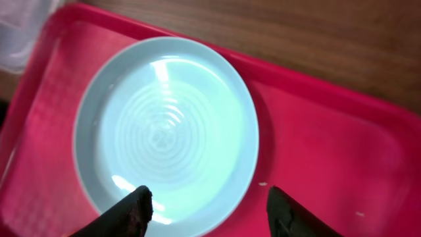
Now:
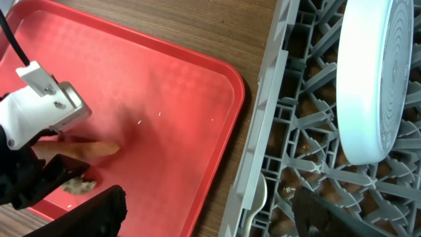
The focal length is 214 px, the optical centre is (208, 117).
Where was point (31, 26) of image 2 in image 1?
[71, 46]
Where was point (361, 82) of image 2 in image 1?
out of view
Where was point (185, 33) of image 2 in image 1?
[301, 44]
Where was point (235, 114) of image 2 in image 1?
out of view
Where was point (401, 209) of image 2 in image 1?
out of view
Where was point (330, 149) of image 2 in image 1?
out of view
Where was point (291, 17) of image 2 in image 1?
out of view
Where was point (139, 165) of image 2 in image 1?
out of view
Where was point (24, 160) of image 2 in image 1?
moved
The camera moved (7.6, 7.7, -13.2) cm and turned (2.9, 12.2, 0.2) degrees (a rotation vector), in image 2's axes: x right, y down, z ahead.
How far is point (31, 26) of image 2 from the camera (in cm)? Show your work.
Match in image 1: (71, 46)
Lens distortion: small
With the camera's turn undone = (71, 46) rotated by (-2.9, -12.2, -0.2) degrees = (-2, 47)
Shift in x = -2 - 31 = -33 px
Pixels from centre = -2 - 208 = -210 px
Depth = (focal length × move right - pixels from centre × move ahead) / shift = (214 × 7.6 - (-210) × (-13.2)) / (-33) = (1626.4 - 2772) / (-33) = -1145.6 / (-33) = 34.7 cm
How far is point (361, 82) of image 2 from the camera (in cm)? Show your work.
Match in image 1: out of view, so can't triangulate
Estimated depth ≈ 14.4 cm
